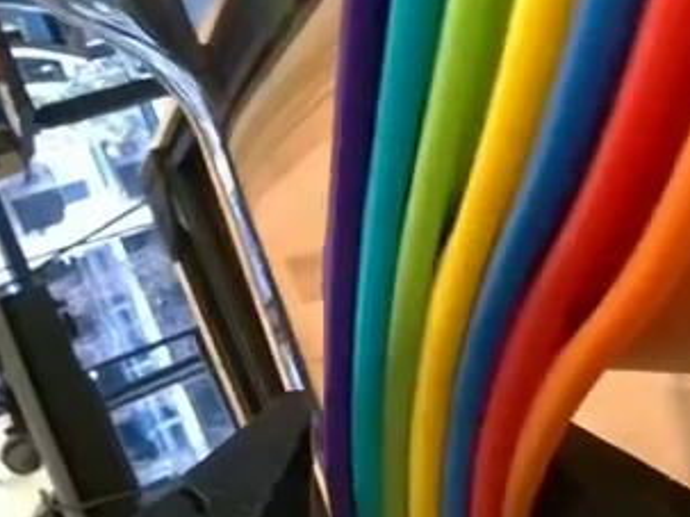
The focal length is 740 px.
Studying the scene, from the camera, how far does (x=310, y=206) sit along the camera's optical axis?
1.032 ft

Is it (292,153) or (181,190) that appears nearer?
(292,153)

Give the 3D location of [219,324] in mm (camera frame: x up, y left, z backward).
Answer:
(-40, 76, -445)

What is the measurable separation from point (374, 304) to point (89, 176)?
3.011m

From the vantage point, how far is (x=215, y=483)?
0.073 m

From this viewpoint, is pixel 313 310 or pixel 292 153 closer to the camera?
pixel 292 153

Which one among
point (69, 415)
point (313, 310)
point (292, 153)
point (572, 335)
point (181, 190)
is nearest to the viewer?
point (572, 335)

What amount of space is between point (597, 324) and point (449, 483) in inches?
1.05

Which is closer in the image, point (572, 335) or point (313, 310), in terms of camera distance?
point (572, 335)

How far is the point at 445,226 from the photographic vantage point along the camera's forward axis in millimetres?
73

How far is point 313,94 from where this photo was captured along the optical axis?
277mm

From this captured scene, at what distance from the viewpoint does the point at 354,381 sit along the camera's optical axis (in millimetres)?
85

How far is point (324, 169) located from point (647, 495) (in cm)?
23.1

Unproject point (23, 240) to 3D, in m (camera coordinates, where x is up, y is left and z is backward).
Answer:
(0.067, 1.220, -2.791)

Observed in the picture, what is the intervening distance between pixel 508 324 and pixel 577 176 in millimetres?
16

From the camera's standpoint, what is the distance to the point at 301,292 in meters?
0.356

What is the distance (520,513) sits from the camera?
7.9 cm

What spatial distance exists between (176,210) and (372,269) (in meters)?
0.377

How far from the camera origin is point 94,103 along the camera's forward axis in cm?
238.3

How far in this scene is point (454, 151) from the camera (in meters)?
0.069

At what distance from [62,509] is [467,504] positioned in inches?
30.06

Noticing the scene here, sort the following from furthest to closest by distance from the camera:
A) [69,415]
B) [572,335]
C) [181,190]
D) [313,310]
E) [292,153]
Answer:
[69,415], [181,190], [313,310], [292,153], [572,335]

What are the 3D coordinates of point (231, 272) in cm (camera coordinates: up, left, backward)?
(-0.8, 6.6, -42.5)
